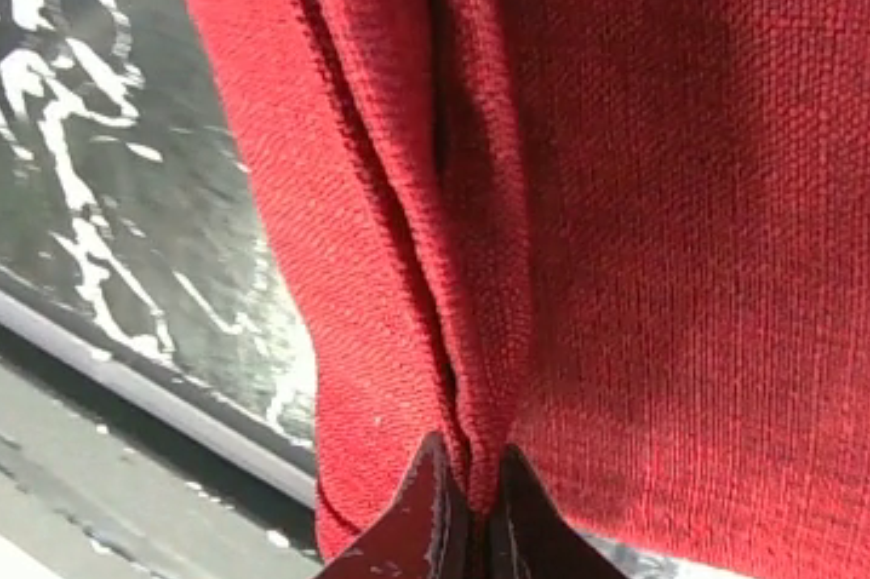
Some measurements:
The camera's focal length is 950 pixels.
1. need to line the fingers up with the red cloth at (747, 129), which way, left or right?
right
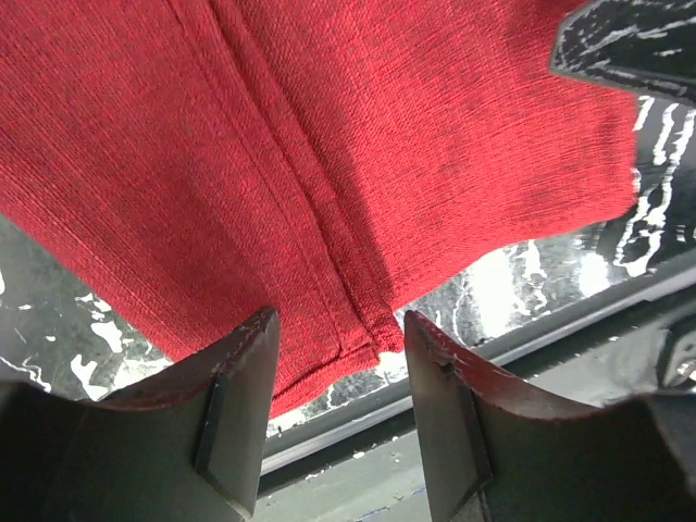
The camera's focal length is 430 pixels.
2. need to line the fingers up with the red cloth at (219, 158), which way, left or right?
left
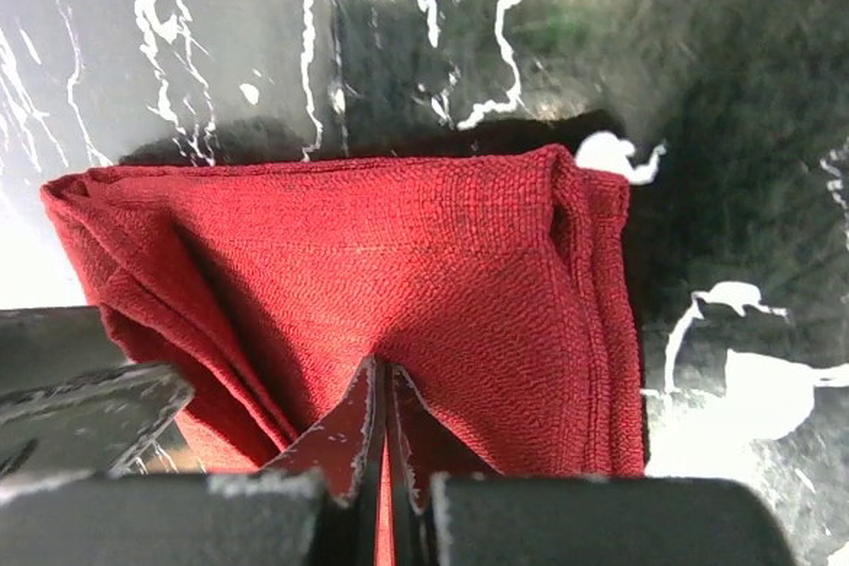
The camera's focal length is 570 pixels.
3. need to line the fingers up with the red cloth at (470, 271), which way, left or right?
right
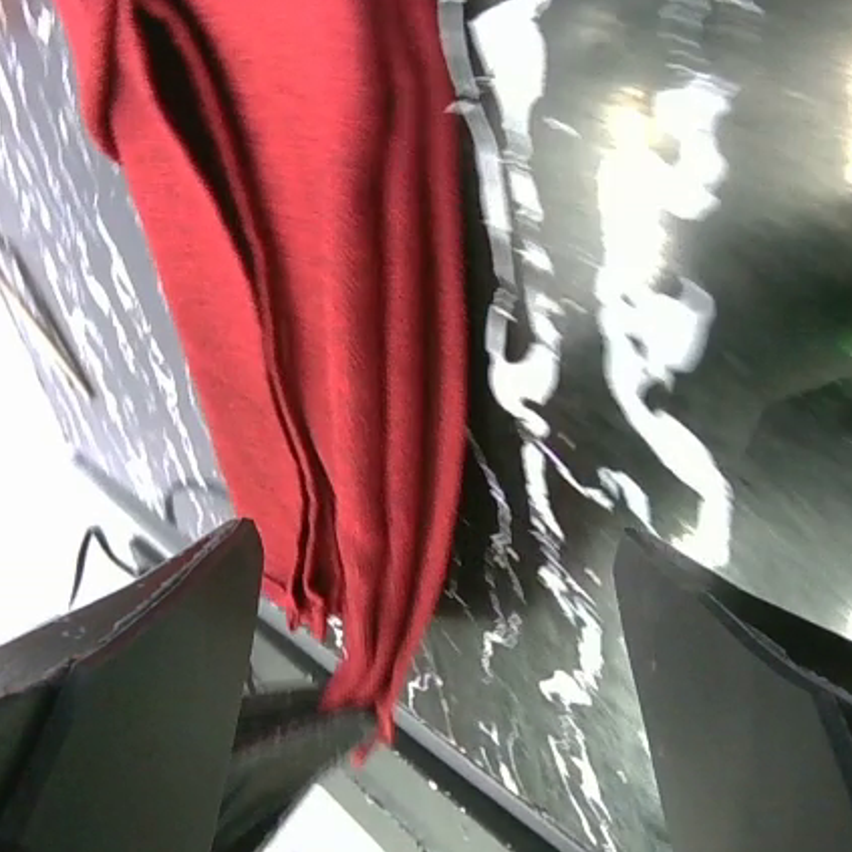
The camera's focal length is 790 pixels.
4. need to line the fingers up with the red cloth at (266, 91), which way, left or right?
left
